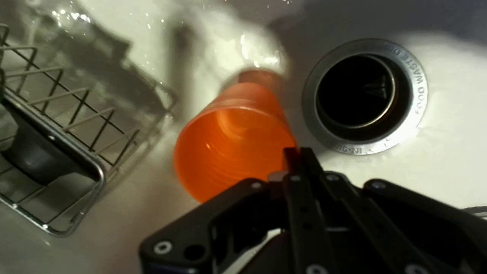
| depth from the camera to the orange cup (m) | 0.239 |
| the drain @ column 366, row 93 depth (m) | 0.280 |
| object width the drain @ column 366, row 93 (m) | 0.113 |
